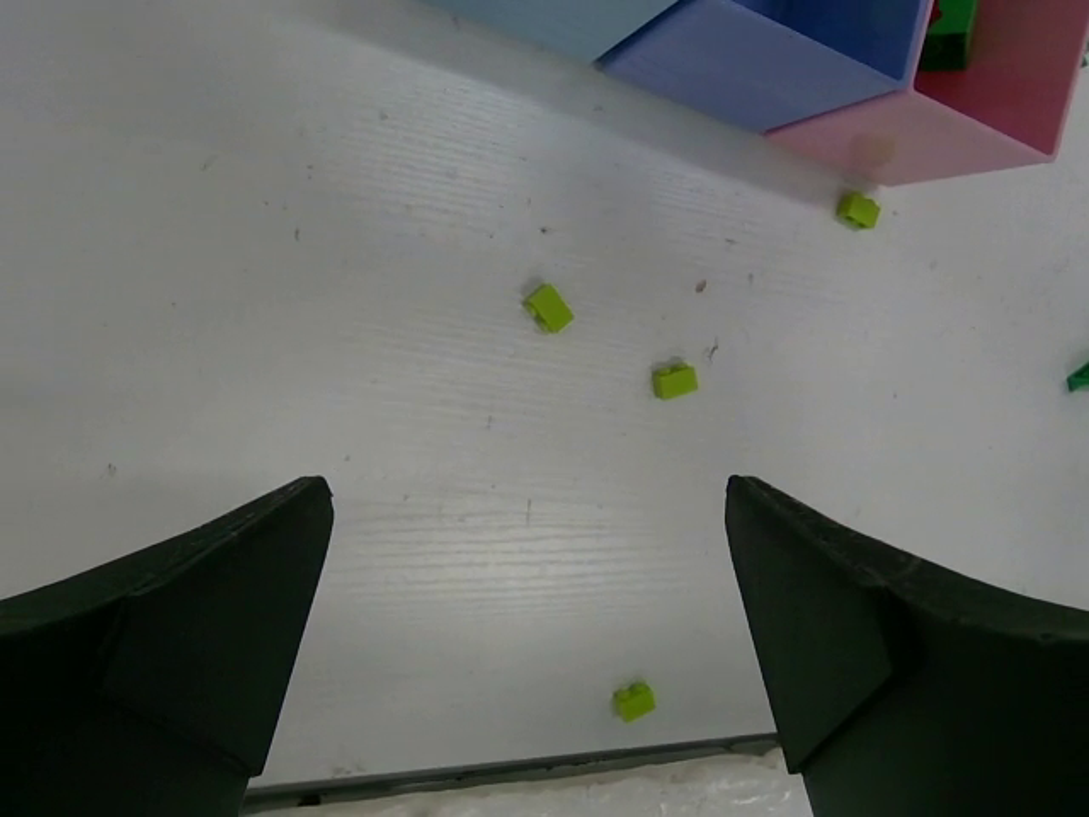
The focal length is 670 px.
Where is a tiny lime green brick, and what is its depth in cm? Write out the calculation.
Location: (550, 310)
Edge pixels: (534, 290), (563, 328)
Span in the image = √((563 − 534)² + (328 − 290)²) = 48 px
Real span ≈ 1.7 cm
Depth = focal length × real span / span in the image = 670 × 1.7 / 48 = 23.7 cm
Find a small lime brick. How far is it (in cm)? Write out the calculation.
Location: (674, 382)
Edge pixels: (654, 387), (697, 375)
Span in the image = √((697 − 654)² + (387 − 375)²) = 45 px
Real span ≈ 1.9 cm
Depth = focal length × real span / span in the image = 670 × 1.9 / 45 = 28.3 cm
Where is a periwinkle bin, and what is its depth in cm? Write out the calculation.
Location: (758, 63)
Edge pixels: (603, 66), (914, 66)
Span in the image = 914 − 603 = 311 px
Real span ≈ 9.9 cm
Depth = focal length × real span / span in the image = 670 × 9.9 / 311 = 21.3 cm
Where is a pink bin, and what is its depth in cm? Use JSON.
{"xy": [1030, 38], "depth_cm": 24.2}
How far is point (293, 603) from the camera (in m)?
0.13
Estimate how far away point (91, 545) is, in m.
0.21
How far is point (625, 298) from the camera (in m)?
0.26
